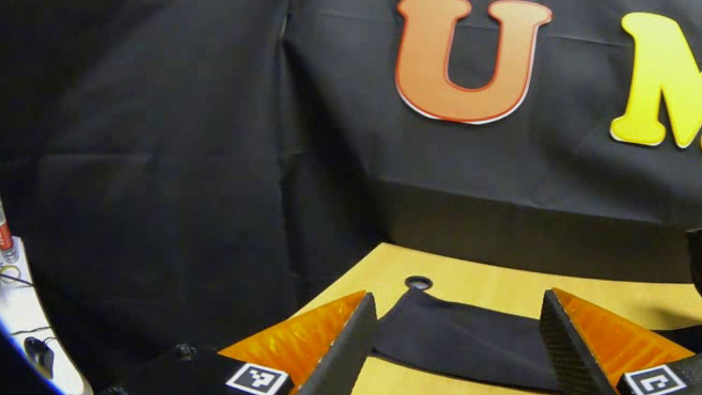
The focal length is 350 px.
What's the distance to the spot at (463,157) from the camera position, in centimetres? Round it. Maybe 63 centimetres.
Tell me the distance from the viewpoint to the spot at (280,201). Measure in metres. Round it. Its depth is about 0.83 metres.
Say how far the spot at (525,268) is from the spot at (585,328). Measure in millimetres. Around 632 millimetres.
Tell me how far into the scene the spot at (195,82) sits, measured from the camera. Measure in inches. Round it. It's about 24 inches away.
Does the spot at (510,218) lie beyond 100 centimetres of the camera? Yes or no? no
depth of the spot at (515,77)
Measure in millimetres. I'd say 533 millimetres.
